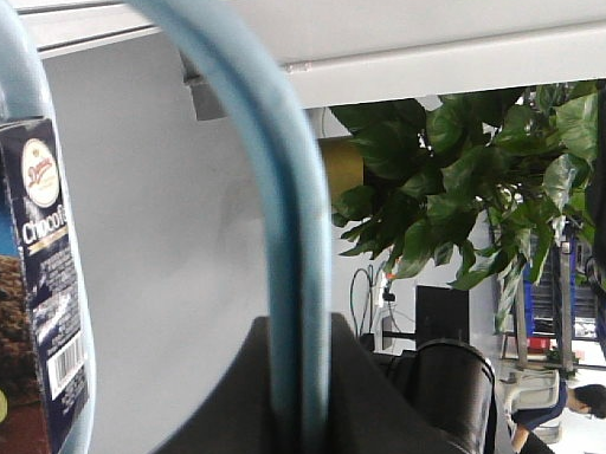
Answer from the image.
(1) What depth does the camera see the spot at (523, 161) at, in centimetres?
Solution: 184.3 centimetres
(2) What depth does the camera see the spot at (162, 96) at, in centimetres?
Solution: 150.8 centimetres
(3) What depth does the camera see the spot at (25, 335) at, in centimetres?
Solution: 20.7 centimetres
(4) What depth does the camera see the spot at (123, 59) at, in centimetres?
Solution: 138.8 centimetres
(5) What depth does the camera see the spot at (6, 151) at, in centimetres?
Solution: 19.1 centimetres
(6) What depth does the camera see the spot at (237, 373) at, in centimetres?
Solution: 9.9 centimetres
